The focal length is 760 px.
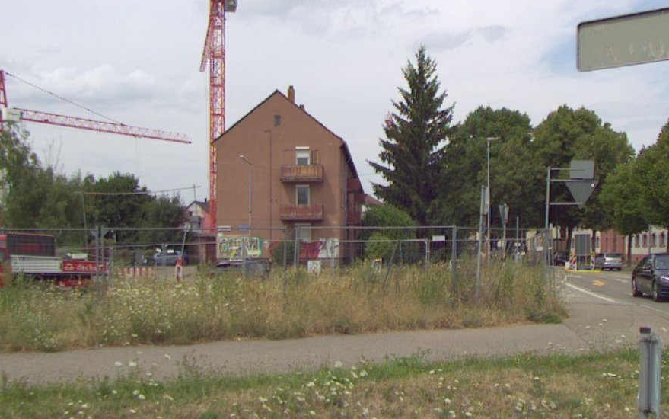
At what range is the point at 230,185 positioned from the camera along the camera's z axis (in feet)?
186

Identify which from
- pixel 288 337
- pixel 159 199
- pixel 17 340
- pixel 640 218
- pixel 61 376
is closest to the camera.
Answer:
pixel 61 376

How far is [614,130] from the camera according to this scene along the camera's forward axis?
250 ft

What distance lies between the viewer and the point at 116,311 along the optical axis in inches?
522

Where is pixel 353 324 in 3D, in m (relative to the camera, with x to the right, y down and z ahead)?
(0.35, 2.03, 13.72)

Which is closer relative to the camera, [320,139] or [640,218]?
[320,139]

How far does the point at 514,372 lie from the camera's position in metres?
8.78

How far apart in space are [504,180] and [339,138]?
24064 millimetres

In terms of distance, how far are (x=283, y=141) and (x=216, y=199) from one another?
653 cm

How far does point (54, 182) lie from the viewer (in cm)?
6720

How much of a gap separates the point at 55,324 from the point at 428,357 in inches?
256

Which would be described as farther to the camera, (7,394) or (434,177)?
(434,177)

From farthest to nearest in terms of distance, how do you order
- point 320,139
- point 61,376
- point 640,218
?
point 640,218 → point 320,139 → point 61,376

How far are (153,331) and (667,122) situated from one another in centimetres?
5316

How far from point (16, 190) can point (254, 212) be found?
25.1 m

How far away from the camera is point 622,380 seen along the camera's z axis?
7.92m

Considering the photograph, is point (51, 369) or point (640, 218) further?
point (640, 218)

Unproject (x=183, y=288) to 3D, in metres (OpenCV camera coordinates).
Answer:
(-3.01, 1.52, 15.03)

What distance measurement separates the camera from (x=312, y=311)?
45.7 ft

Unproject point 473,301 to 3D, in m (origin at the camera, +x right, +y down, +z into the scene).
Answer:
(2.93, 1.86, 15.73)

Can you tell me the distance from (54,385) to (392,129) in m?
59.9

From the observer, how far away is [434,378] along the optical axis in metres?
8.41

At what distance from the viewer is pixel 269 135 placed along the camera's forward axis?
186 ft
